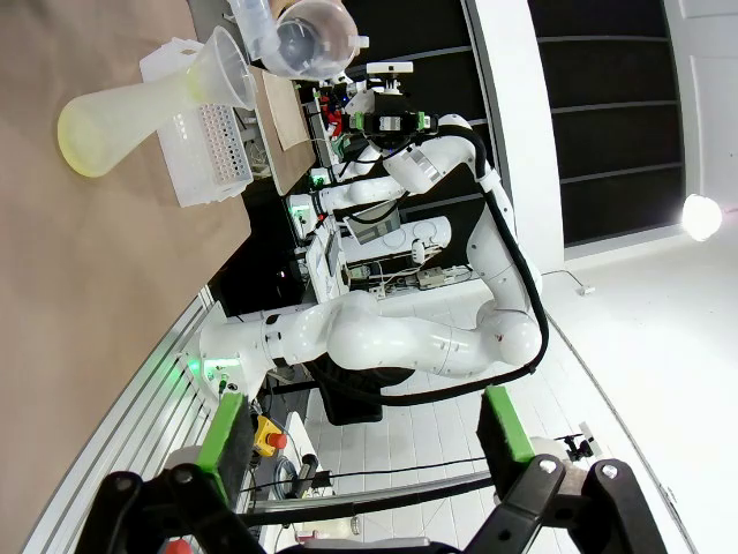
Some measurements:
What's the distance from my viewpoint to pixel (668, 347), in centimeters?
Around 279.2 cm.

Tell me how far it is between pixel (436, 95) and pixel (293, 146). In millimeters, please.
Around 2818 mm.

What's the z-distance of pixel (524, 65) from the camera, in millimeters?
Around 3848 mm.

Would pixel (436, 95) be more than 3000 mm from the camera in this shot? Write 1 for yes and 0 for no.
1

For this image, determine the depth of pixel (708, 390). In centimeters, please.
Around 225.3 cm.

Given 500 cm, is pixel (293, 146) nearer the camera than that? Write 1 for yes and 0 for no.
1

